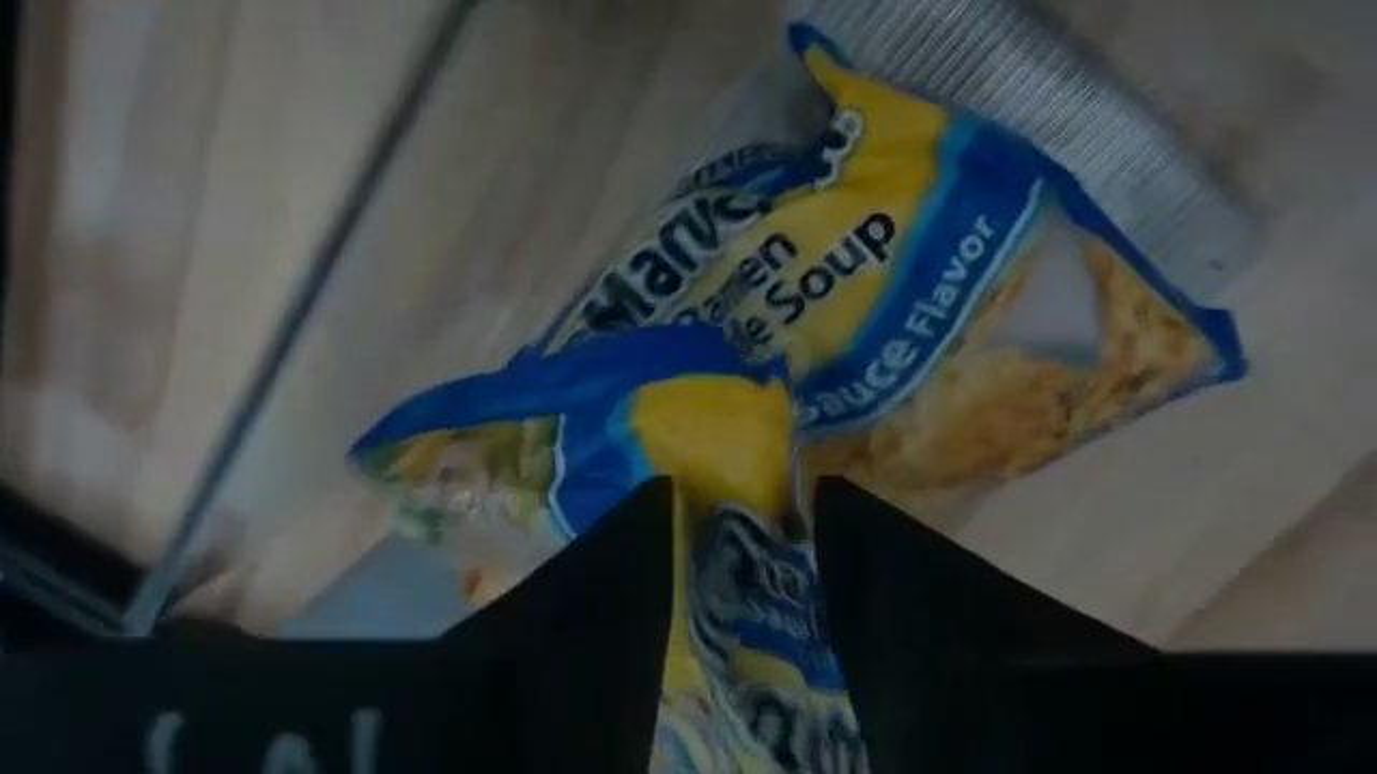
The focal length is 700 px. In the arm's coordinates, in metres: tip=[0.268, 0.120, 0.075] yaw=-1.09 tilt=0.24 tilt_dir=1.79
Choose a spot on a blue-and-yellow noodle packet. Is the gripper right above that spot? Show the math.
Blue-and-yellow noodle packet: at (741, 547)
Spot straight below the gripper: (758, 513)
Offset right in the picture: about -0.001 m
Offset up in the picture: about -0.003 m
Picture right, in the arm's axes = (cos(yaw), sin(yaw)) = (cos(-1.09), sin(-1.09)) = (0.462, -0.887)
Picture up, in the arm's axes = (-sin(yaw), cos(yaw)) = (0.887, 0.462)
Move = offset right * picture right + offset up * picture up = -0.001 * (0.462, -0.887) + (-0.003) * (0.887, 0.462) = (-0.003, 0.000) m
Target = tip + move = (0.268, 0.120) + (-0.003, 0.000) = (0.265, 0.120) m
Length of the move = sqrt((-0.003)^2 + 0.000^2) = 0.003 m
Lined up (within 0.02 m)? 0.003 < 0.02, so yes
